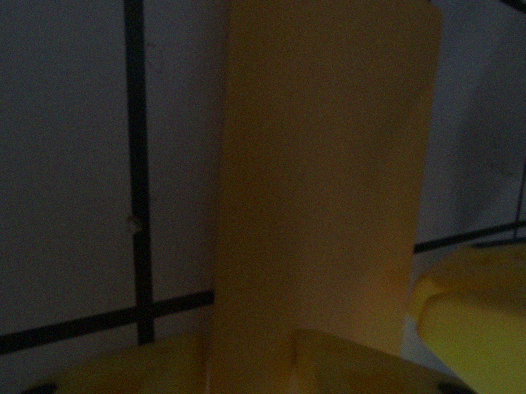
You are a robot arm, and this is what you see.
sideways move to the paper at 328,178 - Right: 25 mm.
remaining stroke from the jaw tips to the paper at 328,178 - 31 mm.
